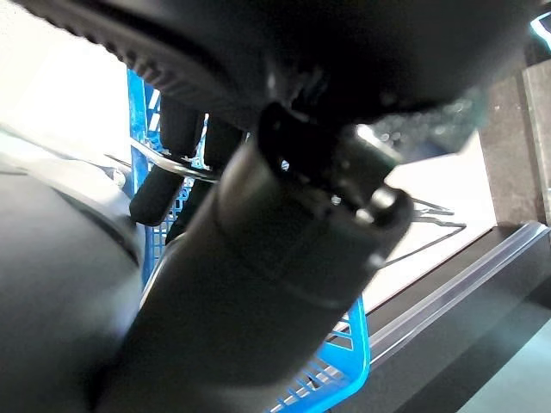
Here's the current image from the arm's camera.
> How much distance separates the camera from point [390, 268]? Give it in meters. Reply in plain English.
Estimated at 0.733 m.
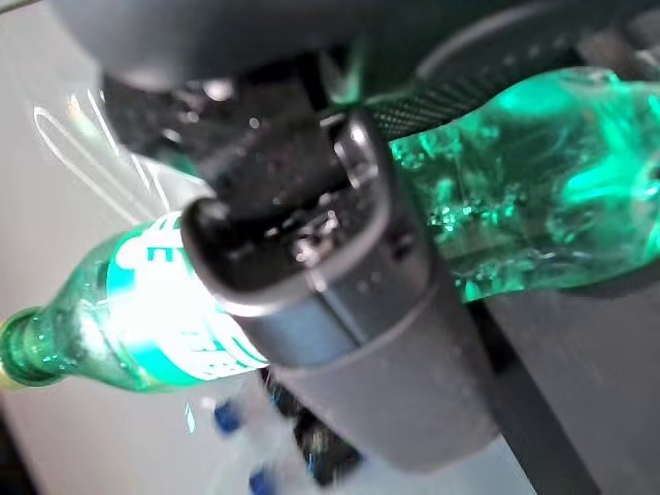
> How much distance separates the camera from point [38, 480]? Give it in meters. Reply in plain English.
Estimated at 0.491 m.
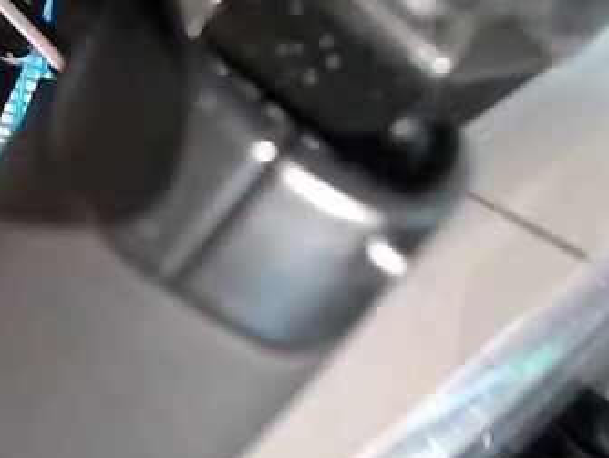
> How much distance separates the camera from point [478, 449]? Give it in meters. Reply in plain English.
Estimated at 0.437 m.
